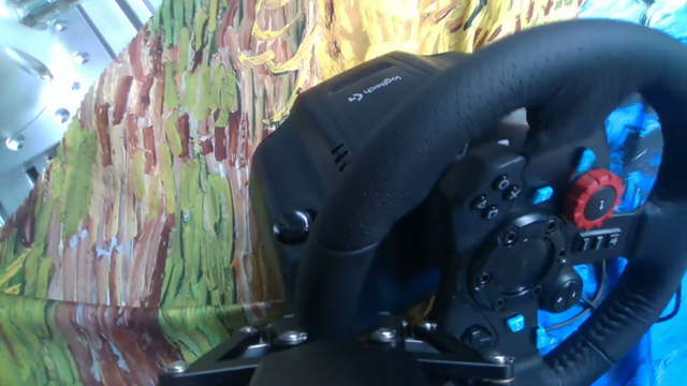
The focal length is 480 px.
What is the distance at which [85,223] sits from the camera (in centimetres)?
43.9

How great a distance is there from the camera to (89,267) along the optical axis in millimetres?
429

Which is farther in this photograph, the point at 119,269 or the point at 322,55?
the point at 322,55

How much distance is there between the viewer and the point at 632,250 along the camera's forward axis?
0.298 metres

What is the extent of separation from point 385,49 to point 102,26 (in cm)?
28.2

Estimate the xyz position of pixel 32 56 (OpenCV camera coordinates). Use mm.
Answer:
(-275, -116, 427)

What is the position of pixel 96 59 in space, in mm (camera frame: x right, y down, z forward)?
(-240, -123, 468)

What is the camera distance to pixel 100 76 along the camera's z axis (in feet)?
1.509

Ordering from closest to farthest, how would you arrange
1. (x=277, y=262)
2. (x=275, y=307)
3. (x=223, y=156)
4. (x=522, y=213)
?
(x=522, y=213) → (x=277, y=262) → (x=275, y=307) → (x=223, y=156)

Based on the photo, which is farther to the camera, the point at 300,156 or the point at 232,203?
the point at 232,203

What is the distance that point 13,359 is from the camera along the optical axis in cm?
39.8

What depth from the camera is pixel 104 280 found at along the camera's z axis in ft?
1.400

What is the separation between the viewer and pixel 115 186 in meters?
0.446

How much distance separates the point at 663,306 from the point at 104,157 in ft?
1.513

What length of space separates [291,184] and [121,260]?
191mm

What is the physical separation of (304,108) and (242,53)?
14.2 centimetres

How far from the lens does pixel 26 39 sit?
1.371 ft

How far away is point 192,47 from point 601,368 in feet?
1.485

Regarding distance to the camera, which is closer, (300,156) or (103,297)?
(300,156)

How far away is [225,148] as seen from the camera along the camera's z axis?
46.3 centimetres

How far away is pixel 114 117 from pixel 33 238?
12.9 centimetres

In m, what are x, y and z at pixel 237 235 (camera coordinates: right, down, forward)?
(-0.099, 0.043, 0.441)

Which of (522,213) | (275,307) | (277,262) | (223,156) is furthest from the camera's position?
(223,156)
